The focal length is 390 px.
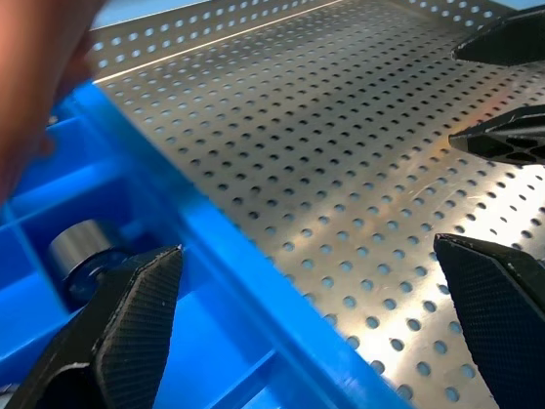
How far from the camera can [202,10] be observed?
0.371m

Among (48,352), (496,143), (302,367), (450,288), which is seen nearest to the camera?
(48,352)

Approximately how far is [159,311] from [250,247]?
0.061 m

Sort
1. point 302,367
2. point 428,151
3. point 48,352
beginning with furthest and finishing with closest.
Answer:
point 428,151, point 302,367, point 48,352

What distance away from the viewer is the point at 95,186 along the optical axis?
18.5 cm

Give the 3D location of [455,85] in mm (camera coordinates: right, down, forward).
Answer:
(170, -111, 353)

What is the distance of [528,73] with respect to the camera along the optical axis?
385 mm

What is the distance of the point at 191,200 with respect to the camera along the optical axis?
15.8 centimetres

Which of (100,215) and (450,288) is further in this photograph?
(100,215)

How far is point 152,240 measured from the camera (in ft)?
0.675

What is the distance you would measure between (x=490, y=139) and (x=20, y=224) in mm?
209

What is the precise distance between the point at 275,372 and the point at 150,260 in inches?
3.29

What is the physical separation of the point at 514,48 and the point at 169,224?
0.206 metres

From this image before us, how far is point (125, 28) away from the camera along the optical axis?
1.099 ft

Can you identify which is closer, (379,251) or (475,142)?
(475,142)

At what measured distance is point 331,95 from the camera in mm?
326

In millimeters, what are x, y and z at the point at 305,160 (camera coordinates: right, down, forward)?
(23, -31, 274)

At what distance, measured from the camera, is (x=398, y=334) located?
0.633ft

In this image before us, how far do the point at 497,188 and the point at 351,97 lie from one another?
137 mm

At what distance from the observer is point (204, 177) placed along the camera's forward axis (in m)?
0.250

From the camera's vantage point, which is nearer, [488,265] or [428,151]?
[488,265]

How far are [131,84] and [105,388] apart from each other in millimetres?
293

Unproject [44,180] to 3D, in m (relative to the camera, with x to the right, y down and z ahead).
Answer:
(-0.135, -0.014, 0.224)
